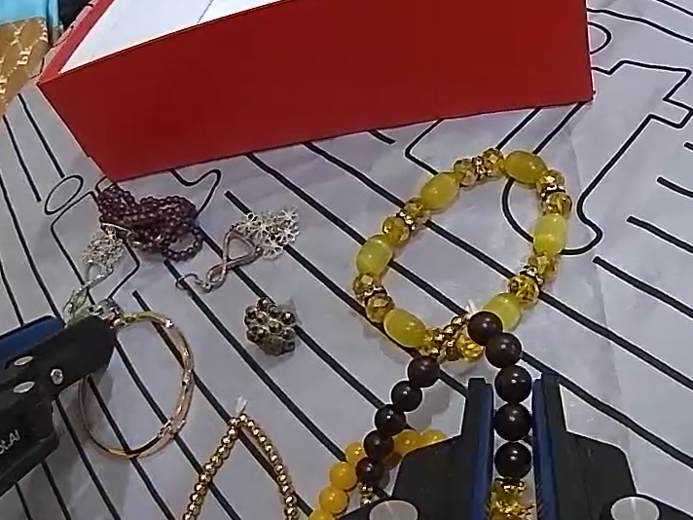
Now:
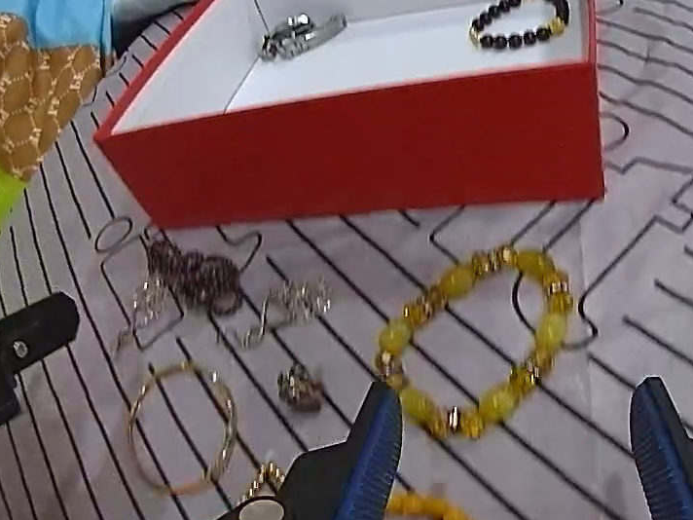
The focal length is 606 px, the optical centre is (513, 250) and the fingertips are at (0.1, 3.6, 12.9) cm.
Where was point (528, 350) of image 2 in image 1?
[526, 259]
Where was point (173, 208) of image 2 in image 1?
[125, 155]
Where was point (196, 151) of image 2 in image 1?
[149, 81]
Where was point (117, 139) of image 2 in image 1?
[64, 79]
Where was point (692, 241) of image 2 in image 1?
out of view
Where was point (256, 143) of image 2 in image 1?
[215, 64]
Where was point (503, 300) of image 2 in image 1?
[492, 208]
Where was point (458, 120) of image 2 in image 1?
[434, 15]
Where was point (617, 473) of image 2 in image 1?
[644, 385]
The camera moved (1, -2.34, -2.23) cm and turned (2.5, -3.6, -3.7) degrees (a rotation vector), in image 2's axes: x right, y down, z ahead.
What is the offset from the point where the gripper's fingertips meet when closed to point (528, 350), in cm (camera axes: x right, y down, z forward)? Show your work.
Match in image 1: (526, 259)
Lens distortion: small
Without the rotation = (526, 259) rotated by (-2.5, 3.6, 3.7) degrees = (563, 288)
Shift in y = 288 - 350 = -62 px
Pixels from centre = 288 - 250 = 38 px
Depth = (focal length * move down - pixels from centre * move ahead) / shift = (606 * (-2.34) - 38 * (-2.23)) / (-62) = (-1418.04 - (-84.74)) / (-62) = -1333.3 / (-62) = 21.5 cm
Right of the camera = (x - centre x) * depth / focal length = (528 - 513) * 21.5 / 606 = 0.5 cm
Down from the camera = (y - centre y) * depth / focal length = (350 - 250) * 21.5 / 606 = 3.5 cm
From the fingertips = (right, down, depth) - fingertips = (0.5, 3.5, 21.5) - (0.1, 3.6, 12.9) = (0.4, -0.1, 8.6) cm
Between the fingers? no
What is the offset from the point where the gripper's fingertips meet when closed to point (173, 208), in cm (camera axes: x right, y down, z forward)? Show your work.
Match in image 1: (125, 155)
Lens distortion: too large to triangulate
Depth by eye ~ 26.4 cm
Right of the camera ~ -16.8 cm
Down from the camera ~ -2.1 cm
From the fingertips = (right, down, depth) - fingertips = (-16.8, -2.1, 26.4) - (0.1, 3.6, 12.9) = (-16.9, -5.7, 13.5) cm
Between the fingers? no
